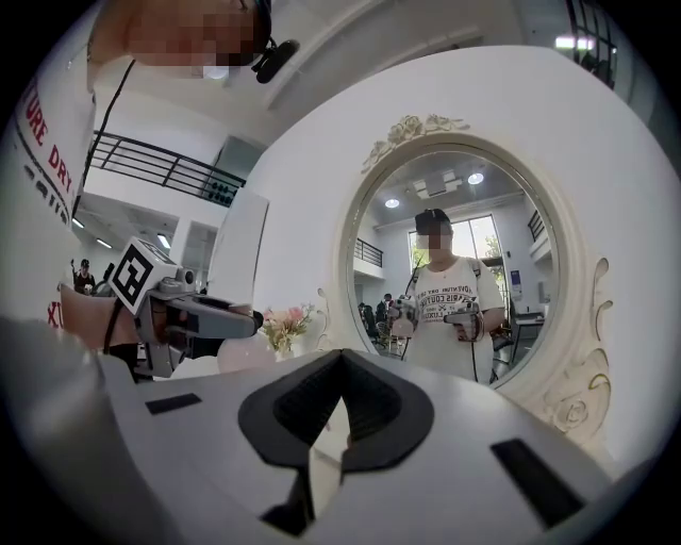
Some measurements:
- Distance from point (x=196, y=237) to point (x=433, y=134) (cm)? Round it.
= 450
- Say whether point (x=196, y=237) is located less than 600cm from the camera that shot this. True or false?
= true
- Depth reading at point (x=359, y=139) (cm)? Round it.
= 50
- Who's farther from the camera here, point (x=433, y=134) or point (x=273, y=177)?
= point (x=273, y=177)
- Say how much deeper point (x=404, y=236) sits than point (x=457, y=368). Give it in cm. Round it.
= 13
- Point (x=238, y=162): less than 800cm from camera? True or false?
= true
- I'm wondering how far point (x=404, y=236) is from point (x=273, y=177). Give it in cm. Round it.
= 140
